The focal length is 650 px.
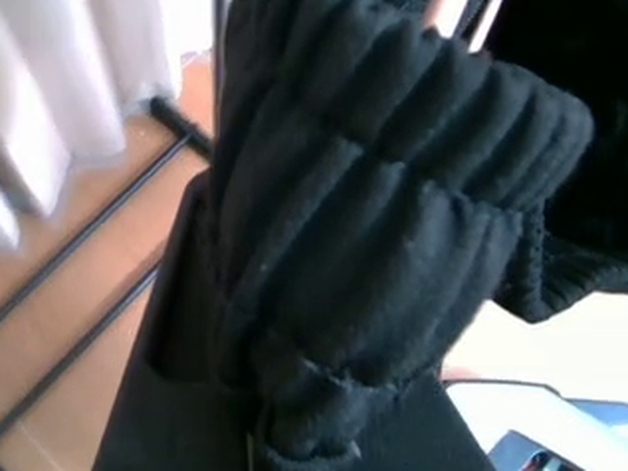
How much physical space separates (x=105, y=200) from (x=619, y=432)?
3.264ft

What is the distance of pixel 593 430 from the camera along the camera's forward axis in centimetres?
103.9

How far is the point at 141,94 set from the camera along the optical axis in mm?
1357

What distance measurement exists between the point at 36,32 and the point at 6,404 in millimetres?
687

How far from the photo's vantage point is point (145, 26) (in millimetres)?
1149

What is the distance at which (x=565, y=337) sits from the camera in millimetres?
1359

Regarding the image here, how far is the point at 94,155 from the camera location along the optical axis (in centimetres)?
131.6

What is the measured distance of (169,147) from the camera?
137.6cm

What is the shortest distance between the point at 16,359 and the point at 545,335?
102.6 centimetres

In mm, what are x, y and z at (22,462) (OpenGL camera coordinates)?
(-530, -416, -1118)

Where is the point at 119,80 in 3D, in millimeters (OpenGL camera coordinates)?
(-403, 324, -1291)

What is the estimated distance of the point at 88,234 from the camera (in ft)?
4.192

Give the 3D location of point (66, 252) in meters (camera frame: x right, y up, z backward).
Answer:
(-0.504, -0.035, -1.256)

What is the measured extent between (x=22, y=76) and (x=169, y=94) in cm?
42.0

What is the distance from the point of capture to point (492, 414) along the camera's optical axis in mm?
1023

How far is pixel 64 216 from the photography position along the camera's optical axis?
50.84 inches

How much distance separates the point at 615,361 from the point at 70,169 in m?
1.156
